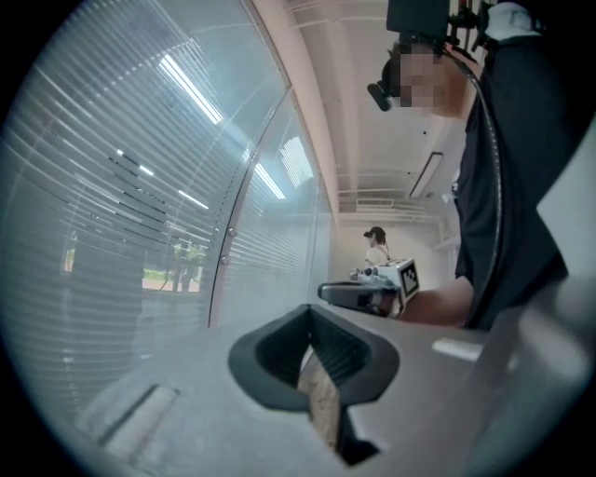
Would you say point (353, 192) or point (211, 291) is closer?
point (211, 291)

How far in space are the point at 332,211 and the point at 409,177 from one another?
6.995ft

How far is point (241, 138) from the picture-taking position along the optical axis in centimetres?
48.4

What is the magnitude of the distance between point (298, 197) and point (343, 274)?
109.37 inches

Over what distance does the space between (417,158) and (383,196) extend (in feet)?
4.877

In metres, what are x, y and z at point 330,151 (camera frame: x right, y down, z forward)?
(0.551, -1.574, 2.357)

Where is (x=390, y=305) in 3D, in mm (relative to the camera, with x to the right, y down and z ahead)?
(151, 116, 198)

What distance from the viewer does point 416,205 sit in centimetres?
307.1

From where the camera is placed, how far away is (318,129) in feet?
4.932

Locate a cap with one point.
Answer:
[375,232]

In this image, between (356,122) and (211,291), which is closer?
(211,291)

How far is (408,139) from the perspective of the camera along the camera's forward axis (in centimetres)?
190.6

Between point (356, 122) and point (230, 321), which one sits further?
point (356, 122)

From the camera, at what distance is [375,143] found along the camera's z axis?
2225mm

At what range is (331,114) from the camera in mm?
1924

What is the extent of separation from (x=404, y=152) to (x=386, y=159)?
402 mm

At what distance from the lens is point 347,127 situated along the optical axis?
6.654ft

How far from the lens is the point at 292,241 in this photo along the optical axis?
3.283 ft
